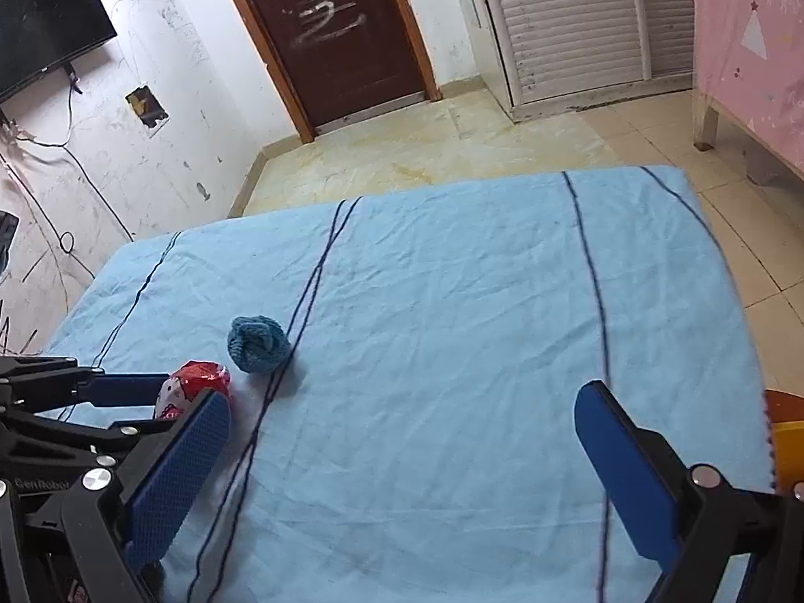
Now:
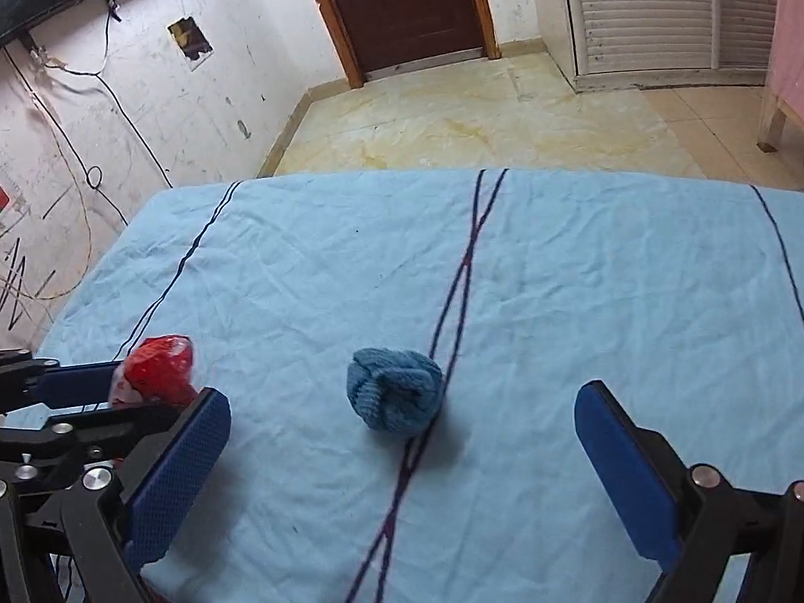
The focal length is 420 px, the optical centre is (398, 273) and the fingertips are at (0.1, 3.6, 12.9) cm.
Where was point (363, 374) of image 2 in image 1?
[234, 333]
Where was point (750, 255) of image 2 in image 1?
[543, 225]
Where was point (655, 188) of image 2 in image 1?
[469, 190]
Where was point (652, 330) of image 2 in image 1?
[441, 291]
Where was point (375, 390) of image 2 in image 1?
[240, 341]
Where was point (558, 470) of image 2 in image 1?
[361, 390]
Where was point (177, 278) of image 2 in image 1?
[135, 306]
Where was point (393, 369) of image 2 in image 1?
[245, 323]
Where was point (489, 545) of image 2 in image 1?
[314, 443]
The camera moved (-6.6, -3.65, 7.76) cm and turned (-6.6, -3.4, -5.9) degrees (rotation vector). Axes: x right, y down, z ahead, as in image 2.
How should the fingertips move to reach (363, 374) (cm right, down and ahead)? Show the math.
Match in image 1: (234, 333)
Lens distortion: small
Corrected for the turn = (234, 333) rotated by (6.6, 3.4, 5.9) degrees = (261, 268)
Disparity in y = 268 - 374 = -106 px
Pixels from centre = 268 - 273 = -5 px
Depth = (focal length · move down - pixels from centre · move ahead) / disparity = (420 · (-3.65) - (-5) · 7.76) / (-106) = (-1533 - (-38.8)) / (-106) = -1494.2 / (-106) = 14.1 cm
Right of the camera = (x - centre x) · depth / focal length = (363 - 398) · 14.1 / 420 = -1.2 cm
Down from the camera = (y - centre y) · depth / focal length = (374 - 273) · 14.1 / 420 = 3.4 cm
Offset = (right, down, depth) - fingertips = (-1.2, 3.4, 14.1) - (0.1, 3.6, 12.9) = (-1.3, -0.2, 1.2) cm
Would the fingertips close on that exact spot? maybe
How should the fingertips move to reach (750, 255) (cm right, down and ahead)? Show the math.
Match in image 1: (543, 225)
Lens distortion: too large to triangulate
Depth by eye ≈ 14.8 cm
Right of the camera ≈ 16.9 cm
Down from the camera ≈ -0.9 cm
Offset = (right, down, depth) - fingertips = (16.9, -0.9, 14.8) - (0.1, 3.6, 12.9) = (16.8, -4.5, 1.9) cm
Would the fingertips close on that exact spot? no
